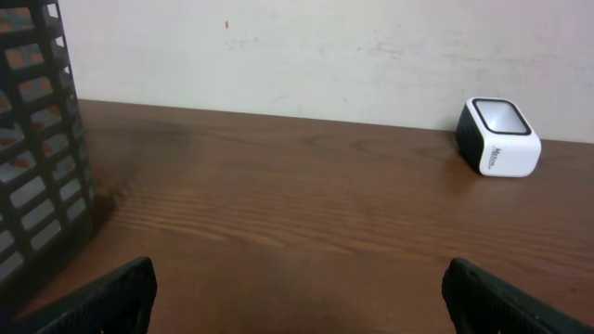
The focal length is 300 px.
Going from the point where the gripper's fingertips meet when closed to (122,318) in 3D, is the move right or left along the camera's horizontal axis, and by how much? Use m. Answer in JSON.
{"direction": "left", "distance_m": 0.047}

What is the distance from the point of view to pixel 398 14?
0.48 metres

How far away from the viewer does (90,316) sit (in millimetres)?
67

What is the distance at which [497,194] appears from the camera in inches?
16.70

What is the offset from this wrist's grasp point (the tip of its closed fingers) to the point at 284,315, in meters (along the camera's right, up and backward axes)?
(-0.011, -0.092, -0.160)

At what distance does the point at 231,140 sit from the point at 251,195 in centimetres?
15.4

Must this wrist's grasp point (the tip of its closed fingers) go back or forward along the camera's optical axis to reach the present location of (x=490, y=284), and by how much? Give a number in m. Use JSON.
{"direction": "back", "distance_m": 0.021}

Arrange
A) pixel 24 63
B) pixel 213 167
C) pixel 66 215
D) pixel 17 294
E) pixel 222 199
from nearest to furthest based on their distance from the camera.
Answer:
pixel 24 63
pixel 17 294
pixel 66 215
pixel 222 199
pixel 213 167

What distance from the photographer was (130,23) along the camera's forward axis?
0.52 m

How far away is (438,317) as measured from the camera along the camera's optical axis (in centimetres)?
26.2

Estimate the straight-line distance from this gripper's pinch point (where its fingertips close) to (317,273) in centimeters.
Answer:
21.1

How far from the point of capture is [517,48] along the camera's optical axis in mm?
500

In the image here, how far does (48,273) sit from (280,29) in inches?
17.62

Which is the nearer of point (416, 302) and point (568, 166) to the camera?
point (416, 302)

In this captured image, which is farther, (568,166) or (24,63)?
(568,166)

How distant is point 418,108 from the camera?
56.5 centimetres

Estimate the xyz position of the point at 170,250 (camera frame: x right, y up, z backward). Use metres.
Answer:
(-0.131, -0.085, -0.306)

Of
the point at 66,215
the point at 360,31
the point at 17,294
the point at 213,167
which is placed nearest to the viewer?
the point at 17,294

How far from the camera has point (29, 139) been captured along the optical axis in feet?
0.74

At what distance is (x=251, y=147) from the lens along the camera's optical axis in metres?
0.49

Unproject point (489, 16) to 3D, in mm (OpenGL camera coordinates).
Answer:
(305, 243, -477)

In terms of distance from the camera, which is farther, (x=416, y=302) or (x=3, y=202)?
(x=416, y=302)

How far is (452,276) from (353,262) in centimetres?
22.7

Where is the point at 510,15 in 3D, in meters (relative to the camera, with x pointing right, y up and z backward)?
(0.336, 0.243, -0.474)

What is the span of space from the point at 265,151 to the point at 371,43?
10.10 inches

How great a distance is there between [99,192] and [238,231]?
0.19 m

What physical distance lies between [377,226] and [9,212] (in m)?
0.34
